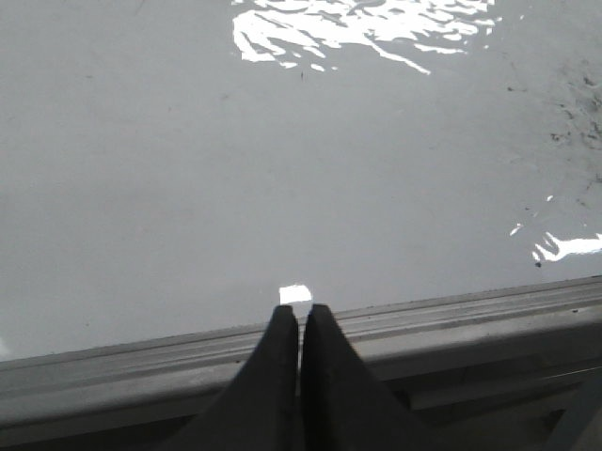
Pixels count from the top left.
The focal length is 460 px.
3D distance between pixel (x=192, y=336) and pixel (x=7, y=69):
11 cm.
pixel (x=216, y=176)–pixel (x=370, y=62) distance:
8 cm.
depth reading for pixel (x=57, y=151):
16 cm.
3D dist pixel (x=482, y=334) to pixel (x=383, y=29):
13 cm.
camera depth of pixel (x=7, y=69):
16 cm.
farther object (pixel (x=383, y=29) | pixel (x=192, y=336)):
Pixel (x=383, y=29).
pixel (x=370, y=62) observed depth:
19 cm.
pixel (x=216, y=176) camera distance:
17 cm.
